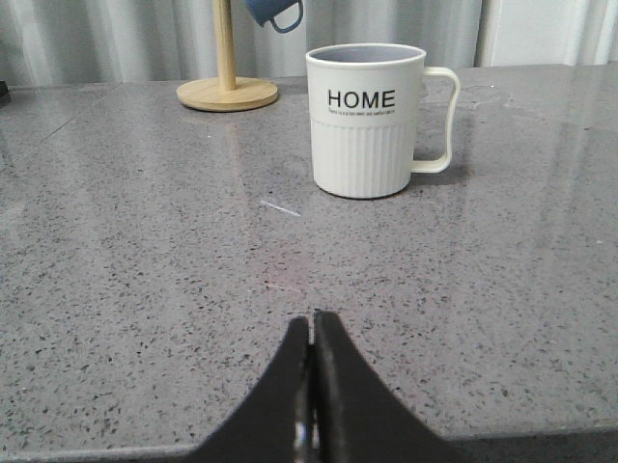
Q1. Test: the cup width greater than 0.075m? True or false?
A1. true

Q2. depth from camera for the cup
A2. Roughly 0.318m from the viewpoint.

